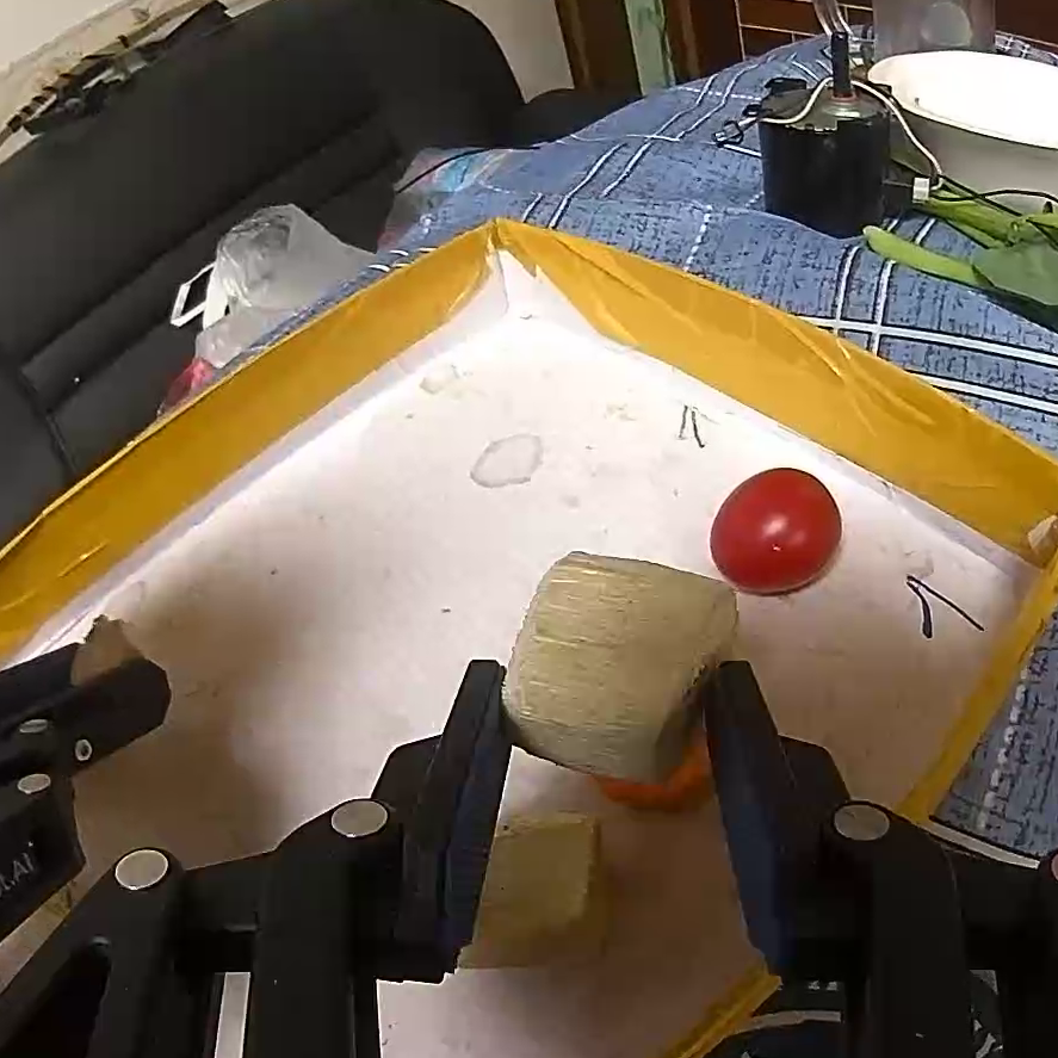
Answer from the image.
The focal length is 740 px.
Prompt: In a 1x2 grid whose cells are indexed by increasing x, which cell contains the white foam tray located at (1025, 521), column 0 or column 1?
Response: column 1

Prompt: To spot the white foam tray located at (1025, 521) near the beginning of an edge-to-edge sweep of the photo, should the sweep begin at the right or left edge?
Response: right

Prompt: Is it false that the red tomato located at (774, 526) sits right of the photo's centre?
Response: no

